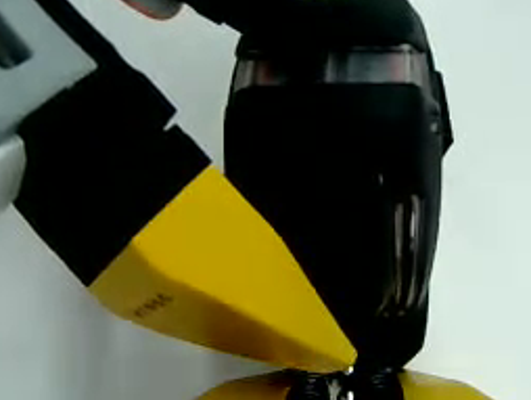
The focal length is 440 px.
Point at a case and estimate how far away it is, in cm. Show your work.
Location: (335, 143)
Endpoints: (225, 158), (440, 188)
Span in pixels = √((440 − 225)² + (188 − 158)²) = 217 px
True span ≈ 4.1 cm
Depth = focal length × true span ÷ span in pixels = 440 × 4.1 ÷ 217 = 8.3 cm
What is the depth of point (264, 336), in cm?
6.9
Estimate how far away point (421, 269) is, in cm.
8.6
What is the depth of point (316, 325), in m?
0.075
